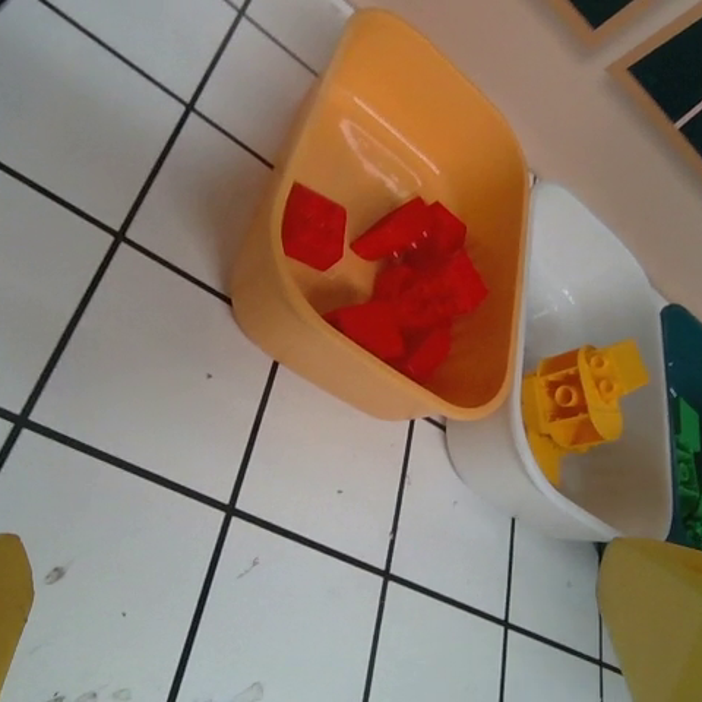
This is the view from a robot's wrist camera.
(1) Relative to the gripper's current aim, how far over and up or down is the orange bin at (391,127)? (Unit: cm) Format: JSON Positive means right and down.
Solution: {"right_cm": 5.8, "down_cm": -3.4}
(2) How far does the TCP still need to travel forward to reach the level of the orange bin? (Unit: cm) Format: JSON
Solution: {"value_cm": 37.6}
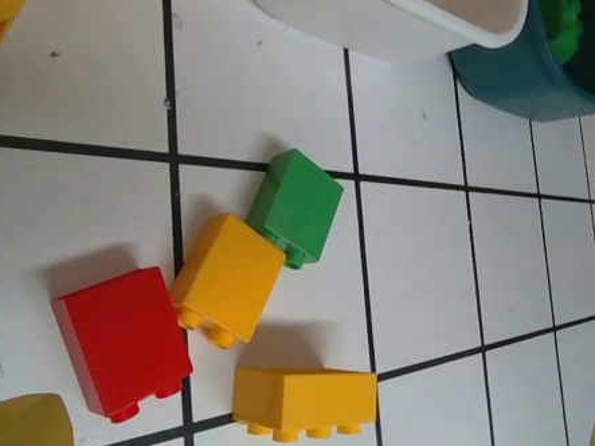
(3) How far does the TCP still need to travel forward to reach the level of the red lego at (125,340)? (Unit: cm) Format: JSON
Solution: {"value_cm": 6.4}
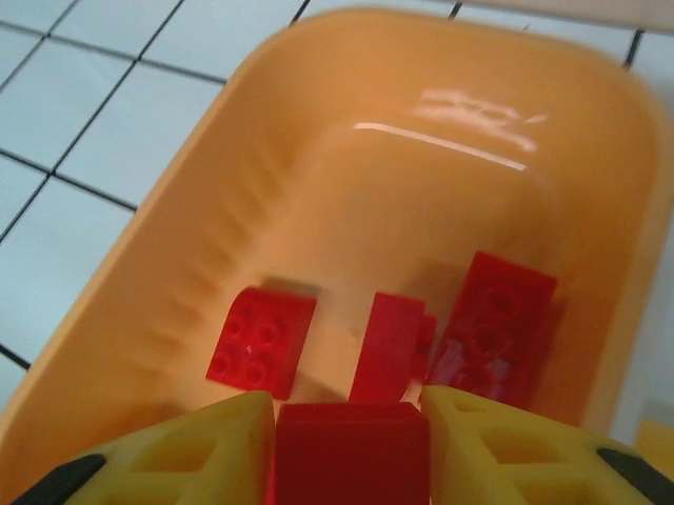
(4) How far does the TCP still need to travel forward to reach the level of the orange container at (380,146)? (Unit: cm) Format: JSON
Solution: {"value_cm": 15.2}
